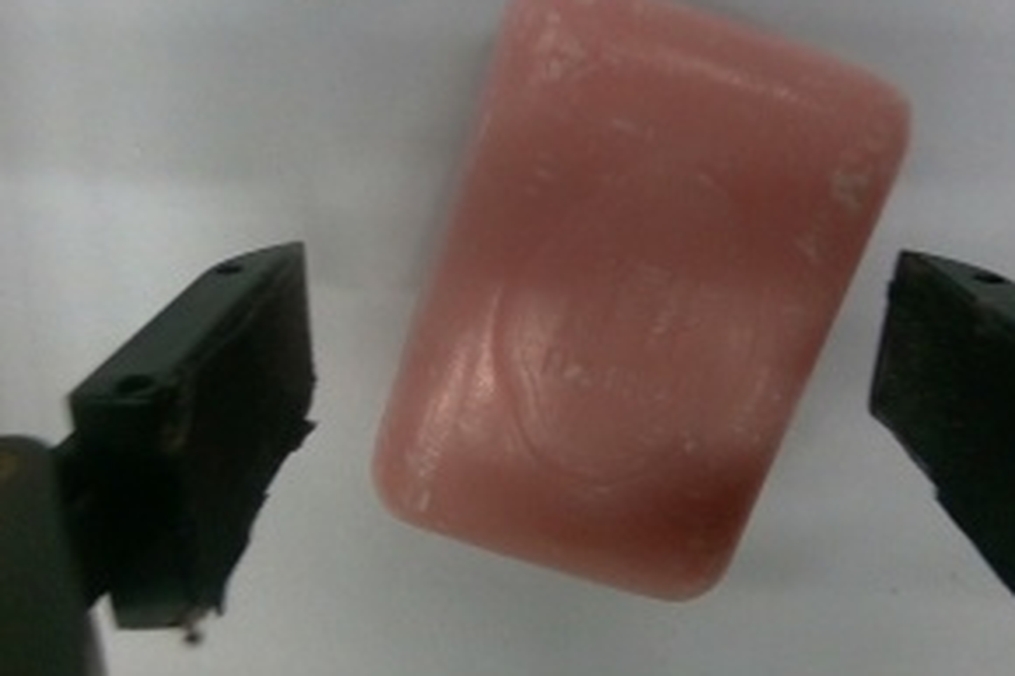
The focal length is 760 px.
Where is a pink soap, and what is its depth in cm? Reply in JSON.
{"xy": [642, 288], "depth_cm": 9.4}
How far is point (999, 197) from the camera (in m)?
0.122
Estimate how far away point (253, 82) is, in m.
0.117
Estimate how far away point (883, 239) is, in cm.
12.3
